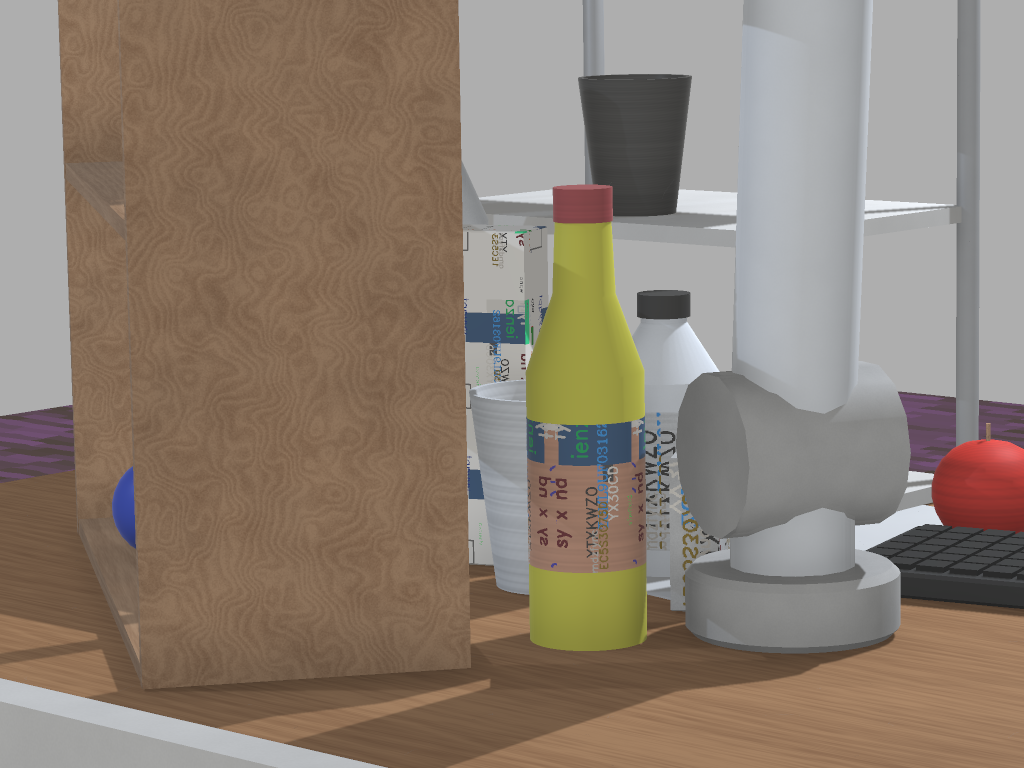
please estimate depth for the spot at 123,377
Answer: 1.92 m
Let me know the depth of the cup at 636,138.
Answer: 1.93 m
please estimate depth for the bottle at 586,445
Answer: 1.58 m
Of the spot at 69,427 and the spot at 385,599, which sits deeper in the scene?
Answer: The spot at 69,427
